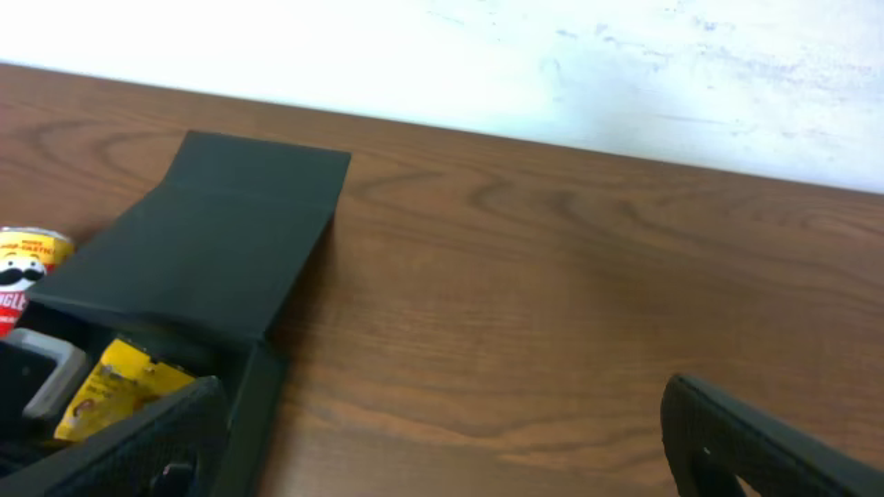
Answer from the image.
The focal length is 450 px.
Measured along the approach axis, the fingertips are short of the box at (180, 280) by 268 millimeters.
The horizontal offset in the image from the tool tip to the box at (180, 280) is 227 millimeters to the left.
